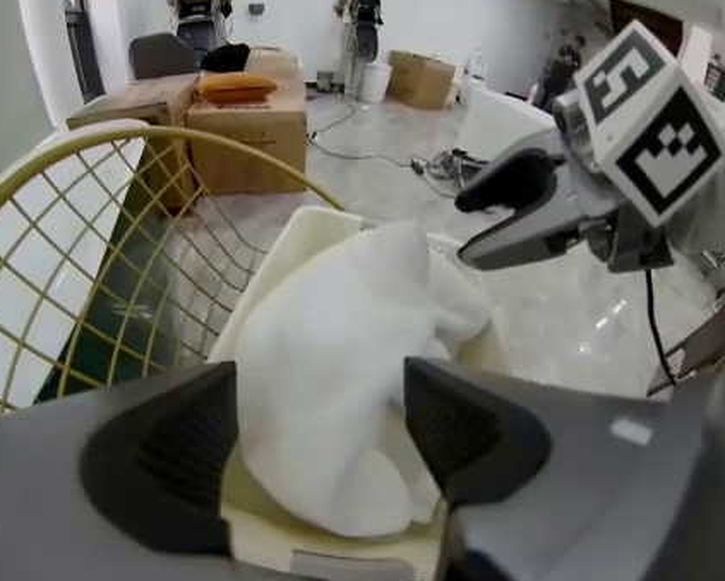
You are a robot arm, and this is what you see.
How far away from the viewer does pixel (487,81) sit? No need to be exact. around 332 centimetres
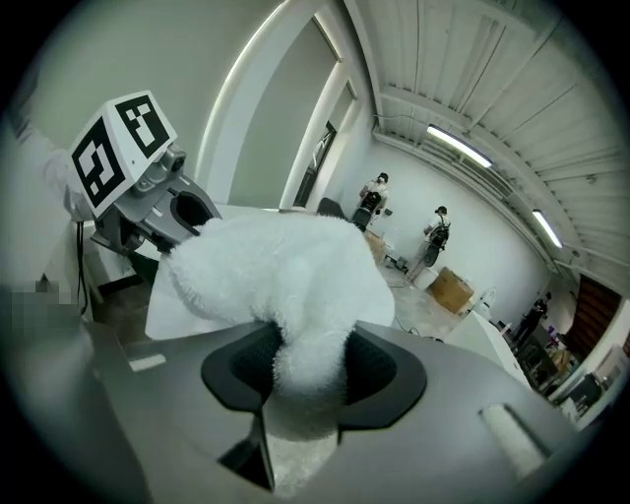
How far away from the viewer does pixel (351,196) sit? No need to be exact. around 340 centimetres
